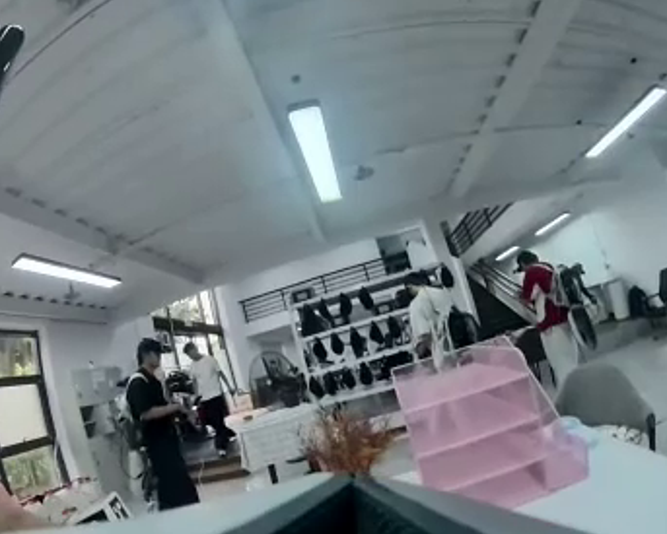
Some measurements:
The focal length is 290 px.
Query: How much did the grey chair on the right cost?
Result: The photo can't show what the chair cost.
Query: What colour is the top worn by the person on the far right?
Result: Dark red, with some white
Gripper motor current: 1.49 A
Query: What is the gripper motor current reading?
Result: 1.49 A
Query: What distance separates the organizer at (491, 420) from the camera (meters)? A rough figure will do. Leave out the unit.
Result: 0.4
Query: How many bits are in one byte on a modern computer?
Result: Eight bits
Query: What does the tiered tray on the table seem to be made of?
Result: It seems to be made of metal mesh.
